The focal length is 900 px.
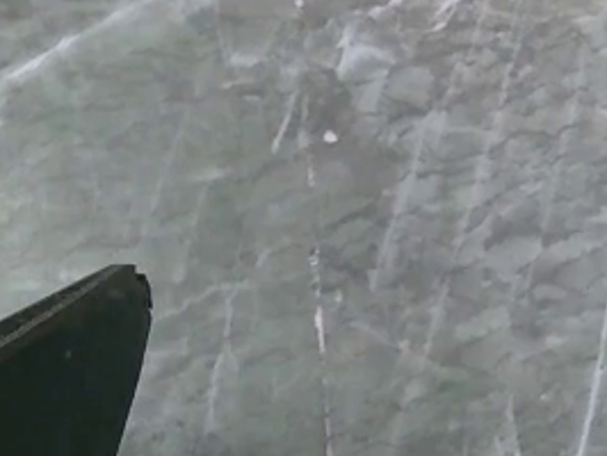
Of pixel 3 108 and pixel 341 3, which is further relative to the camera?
pixel 341 3

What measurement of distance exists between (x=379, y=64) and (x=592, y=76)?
10.2cm

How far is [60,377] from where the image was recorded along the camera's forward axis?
0.400 ft

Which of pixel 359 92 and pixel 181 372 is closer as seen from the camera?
pixel 181 372

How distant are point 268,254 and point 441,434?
9.6 cm

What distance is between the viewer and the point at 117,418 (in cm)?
14.4

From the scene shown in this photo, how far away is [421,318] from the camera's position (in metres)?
0.345

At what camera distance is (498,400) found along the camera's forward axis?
1.149 feet

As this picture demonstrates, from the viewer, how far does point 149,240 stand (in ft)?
1.048

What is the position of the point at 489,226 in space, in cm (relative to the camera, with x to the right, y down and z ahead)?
(7.6, 0.0, 35.8)

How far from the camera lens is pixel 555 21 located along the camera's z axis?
0.379 metres

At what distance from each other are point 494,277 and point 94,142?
16.0 cm

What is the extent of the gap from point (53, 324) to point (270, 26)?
0.238 metres

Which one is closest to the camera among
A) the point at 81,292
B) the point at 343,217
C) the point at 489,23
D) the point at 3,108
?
the point at 81,292

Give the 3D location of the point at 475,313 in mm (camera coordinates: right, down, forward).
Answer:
(69, 34, 352)

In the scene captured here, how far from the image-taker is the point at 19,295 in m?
0.306

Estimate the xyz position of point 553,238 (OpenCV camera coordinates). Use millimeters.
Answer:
(105, 4, 366)

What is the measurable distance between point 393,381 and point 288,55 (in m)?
0.130

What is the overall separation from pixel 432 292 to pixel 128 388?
214mm

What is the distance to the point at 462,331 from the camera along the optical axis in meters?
0.350

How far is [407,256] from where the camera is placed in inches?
13.63

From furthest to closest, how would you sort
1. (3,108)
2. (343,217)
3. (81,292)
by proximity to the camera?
(343,217) → (3,108) → (81,292)

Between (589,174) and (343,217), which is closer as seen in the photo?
(343,217)
